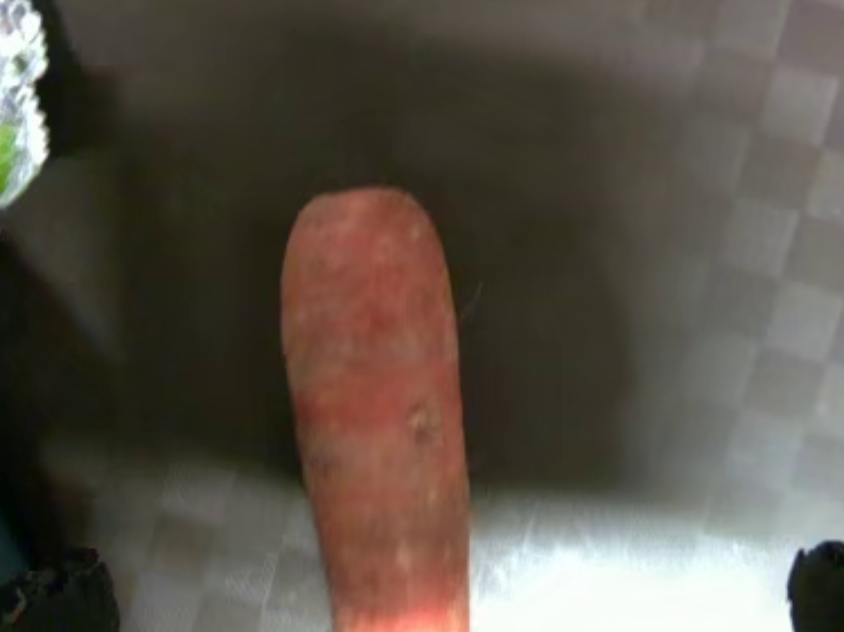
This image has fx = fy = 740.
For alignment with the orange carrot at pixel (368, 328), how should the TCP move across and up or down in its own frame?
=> left by 1.1 cm, then up by 2.2 cm
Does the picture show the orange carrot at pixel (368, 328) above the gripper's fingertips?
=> yes
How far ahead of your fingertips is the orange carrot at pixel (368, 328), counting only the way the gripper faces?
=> about 3.1 cm
